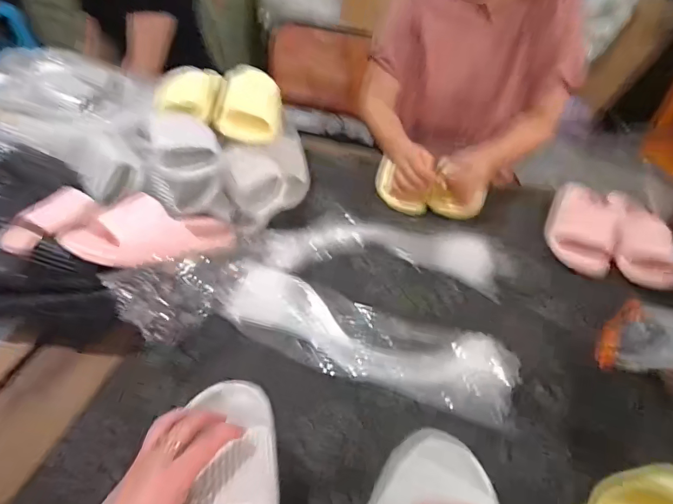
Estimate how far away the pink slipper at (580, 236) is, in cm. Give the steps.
Edge pixels: (580, 184), (581, 274)
Actual span across the line of sight ≈ 18.2 cm
Span in pixels = √((581 - 580)² + (274 - 184)²) = 90 px
Focal length ≈ 430 px
Distance from the camera = focal length · actual span / span in pixels = 430 · 18.2 / 90 = 87.0 cm
